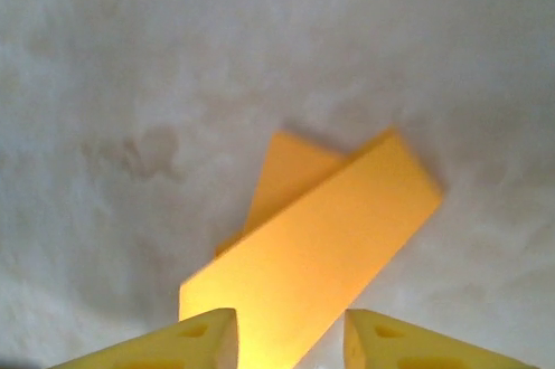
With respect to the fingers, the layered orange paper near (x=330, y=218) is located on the right.
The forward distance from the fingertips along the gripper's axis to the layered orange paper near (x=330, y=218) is 6.3 cm.
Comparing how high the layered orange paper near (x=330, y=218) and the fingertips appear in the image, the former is higher.
